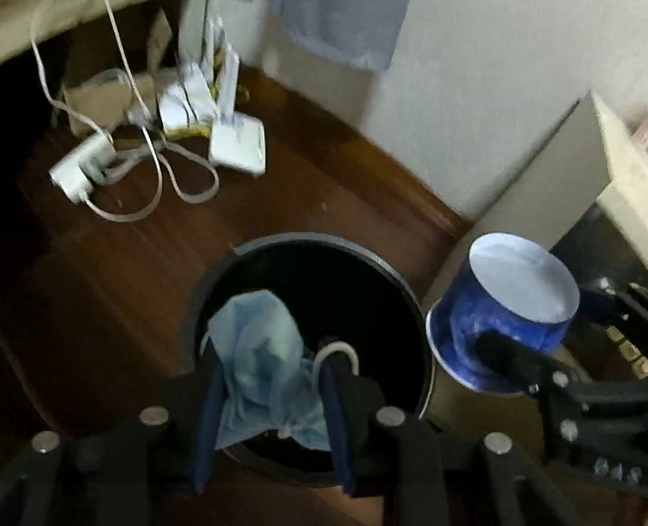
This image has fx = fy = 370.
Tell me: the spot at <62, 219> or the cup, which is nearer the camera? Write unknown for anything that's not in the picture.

The closer one is the cup.

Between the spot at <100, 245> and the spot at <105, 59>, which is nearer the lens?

The closer one is the spot at <100, 245>.

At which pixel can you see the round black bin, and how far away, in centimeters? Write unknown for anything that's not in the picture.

<305, 241>, 36.7 cm

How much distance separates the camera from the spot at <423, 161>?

I'd estimate 70.2 cm.

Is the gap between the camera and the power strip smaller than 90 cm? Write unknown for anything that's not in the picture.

yes

